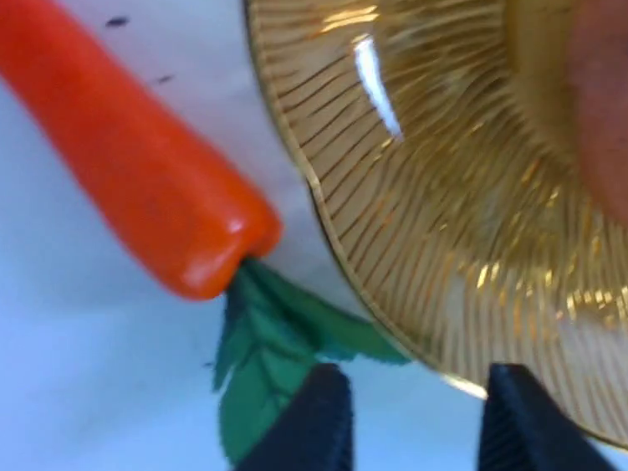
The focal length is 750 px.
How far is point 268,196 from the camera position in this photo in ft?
0.78

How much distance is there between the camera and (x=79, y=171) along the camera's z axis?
0.761 ft

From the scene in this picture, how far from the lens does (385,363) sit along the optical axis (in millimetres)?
241

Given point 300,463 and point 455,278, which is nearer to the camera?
point 300,463

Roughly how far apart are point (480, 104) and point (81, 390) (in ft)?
0.50

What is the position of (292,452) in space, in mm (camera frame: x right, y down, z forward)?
(-2, 25, 88)

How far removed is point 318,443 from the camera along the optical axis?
90 mm

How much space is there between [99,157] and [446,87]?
0.10 meters

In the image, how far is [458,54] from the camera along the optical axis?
8.90 inches

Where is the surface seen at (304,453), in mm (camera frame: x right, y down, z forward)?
(-1, 25, 88)

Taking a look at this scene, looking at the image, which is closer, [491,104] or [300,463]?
[300,463]

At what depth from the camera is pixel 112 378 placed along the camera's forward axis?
0.24m

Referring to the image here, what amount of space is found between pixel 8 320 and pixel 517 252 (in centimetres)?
15.7

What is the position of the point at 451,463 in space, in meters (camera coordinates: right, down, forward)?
(0.045, 0.075, 0.244)

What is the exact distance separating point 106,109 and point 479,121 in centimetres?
11.0

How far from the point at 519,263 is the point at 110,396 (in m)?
0.13

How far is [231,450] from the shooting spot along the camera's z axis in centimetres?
24.5

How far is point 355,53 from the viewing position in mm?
222

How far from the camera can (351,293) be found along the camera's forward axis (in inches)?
9.47
